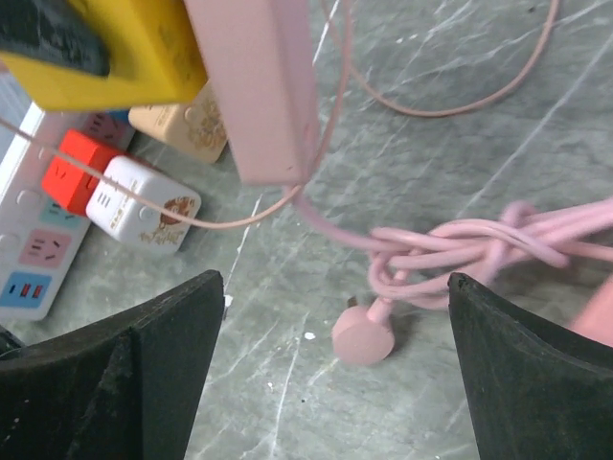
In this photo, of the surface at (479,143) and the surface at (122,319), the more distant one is the surface at (479,143).
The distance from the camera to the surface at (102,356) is eighty-two millimetres.
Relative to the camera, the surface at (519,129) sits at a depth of two hundred fifty millimetres.
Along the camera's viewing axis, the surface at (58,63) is one hundred twenty-seven millimetres out.
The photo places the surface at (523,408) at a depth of eighty millimetres.
